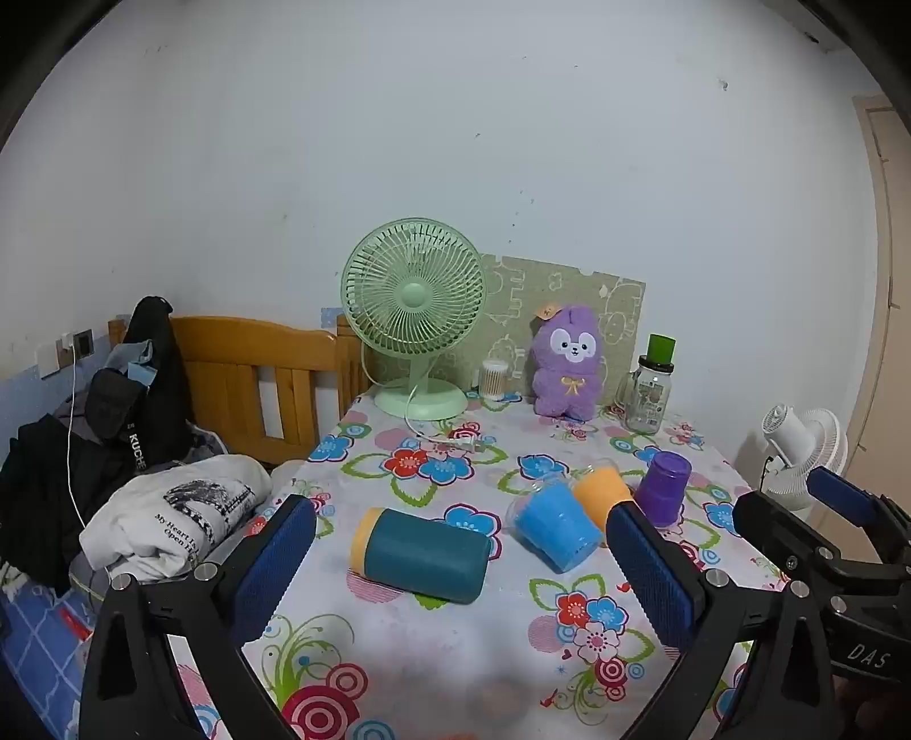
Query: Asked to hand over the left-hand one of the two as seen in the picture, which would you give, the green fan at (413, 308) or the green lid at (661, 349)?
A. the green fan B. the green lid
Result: A
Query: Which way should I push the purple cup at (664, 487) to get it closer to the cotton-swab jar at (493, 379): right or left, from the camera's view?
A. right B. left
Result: B
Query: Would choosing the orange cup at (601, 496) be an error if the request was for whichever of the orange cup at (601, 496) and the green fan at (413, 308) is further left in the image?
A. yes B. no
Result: A
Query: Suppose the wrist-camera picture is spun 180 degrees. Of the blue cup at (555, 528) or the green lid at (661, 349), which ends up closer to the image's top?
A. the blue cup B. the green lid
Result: A
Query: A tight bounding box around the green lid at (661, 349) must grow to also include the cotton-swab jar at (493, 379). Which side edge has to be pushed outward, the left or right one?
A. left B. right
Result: A
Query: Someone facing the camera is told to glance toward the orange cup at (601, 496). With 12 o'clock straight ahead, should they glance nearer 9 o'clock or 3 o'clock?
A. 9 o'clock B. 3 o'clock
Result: A
